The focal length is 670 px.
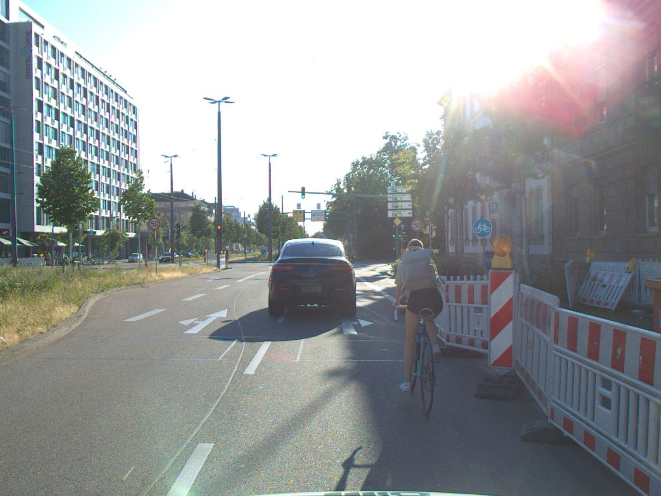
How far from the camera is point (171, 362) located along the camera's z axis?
9019 millimetres

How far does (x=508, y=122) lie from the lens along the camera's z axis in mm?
18891

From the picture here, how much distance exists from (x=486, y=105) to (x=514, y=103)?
2.54 ft

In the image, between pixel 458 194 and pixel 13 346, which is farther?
pixel 458 194

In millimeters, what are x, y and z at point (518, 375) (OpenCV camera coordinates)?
(2102, 1362, 7429)

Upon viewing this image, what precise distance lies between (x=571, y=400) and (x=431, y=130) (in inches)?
1031

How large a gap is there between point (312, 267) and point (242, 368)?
229 inches

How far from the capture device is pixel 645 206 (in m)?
19.8

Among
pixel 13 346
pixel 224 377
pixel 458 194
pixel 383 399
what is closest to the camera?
pixel 383 399

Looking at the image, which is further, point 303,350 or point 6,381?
point 303,350

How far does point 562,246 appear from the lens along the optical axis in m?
26.4

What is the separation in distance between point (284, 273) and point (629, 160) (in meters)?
12.3

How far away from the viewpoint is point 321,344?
10936 mm

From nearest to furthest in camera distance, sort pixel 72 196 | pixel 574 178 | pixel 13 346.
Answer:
pixel 13 346
pixel 574 178
pixel 72 196

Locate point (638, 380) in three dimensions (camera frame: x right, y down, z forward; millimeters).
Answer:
(1909, 784, 4105)

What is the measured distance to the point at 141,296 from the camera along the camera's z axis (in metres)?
21.2

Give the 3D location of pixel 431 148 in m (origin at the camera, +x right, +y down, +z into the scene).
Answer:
(4.57, -4.29, 29.99)

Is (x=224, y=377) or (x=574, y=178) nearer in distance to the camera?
(x=224, y=377)

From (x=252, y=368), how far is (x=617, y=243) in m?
16.5

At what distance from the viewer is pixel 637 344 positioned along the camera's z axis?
415 cm

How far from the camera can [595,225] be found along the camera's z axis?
77.1 feet

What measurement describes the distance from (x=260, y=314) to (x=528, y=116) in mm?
8969

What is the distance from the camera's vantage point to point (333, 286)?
47.0 feet
